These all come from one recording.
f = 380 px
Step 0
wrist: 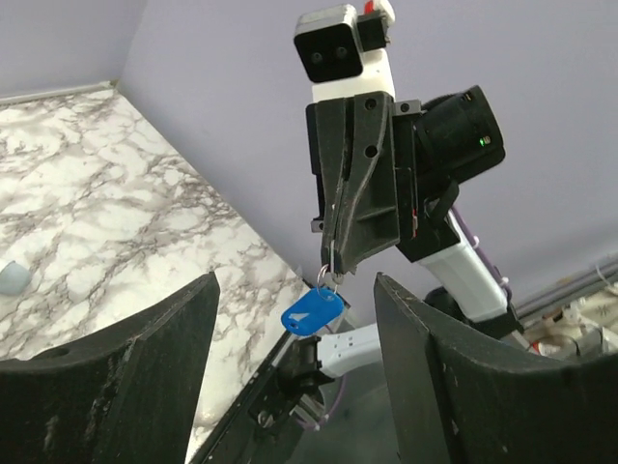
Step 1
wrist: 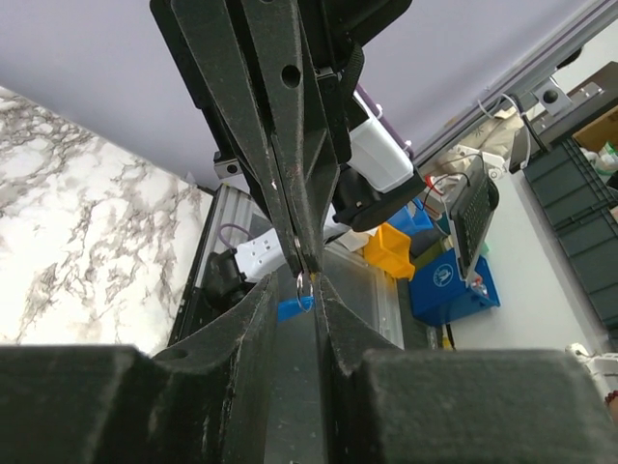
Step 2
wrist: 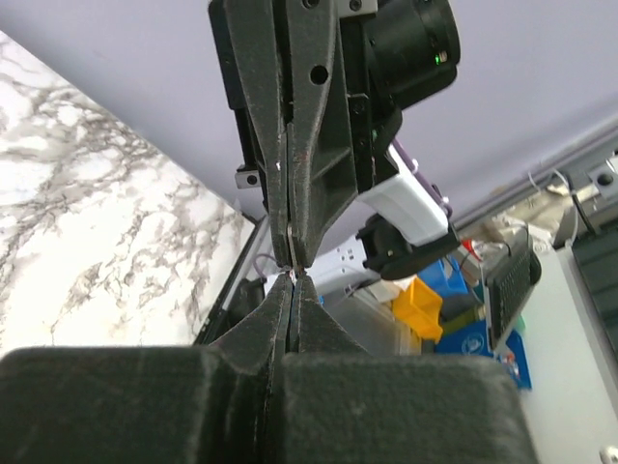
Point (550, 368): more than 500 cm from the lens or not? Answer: no
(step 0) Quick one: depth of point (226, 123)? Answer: 89.7 cm
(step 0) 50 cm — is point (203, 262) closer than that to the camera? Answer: no
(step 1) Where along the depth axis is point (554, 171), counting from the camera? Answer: 243.8 cm
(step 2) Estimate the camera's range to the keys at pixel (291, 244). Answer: 14.1 cm
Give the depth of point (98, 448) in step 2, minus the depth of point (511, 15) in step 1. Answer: -58.4 cm
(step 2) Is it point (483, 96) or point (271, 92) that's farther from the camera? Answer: point (483, 96)
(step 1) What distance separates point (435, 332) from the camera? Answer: 256.9 cm
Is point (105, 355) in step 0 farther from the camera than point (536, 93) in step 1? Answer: no
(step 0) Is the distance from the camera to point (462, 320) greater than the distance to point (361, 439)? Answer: no
